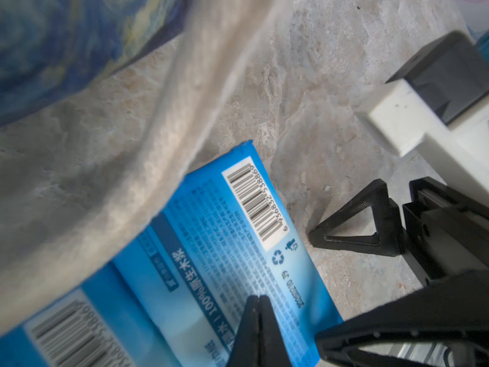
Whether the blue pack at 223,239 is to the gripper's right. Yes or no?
No.
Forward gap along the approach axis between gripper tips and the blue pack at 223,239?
0.7 in ahead.
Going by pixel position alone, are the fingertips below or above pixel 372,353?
The fingertips appear above pixel 372,353 in the picture.
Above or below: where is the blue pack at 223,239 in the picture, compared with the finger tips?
The blue pack at 223,239 appears above the finger tips in the picture.
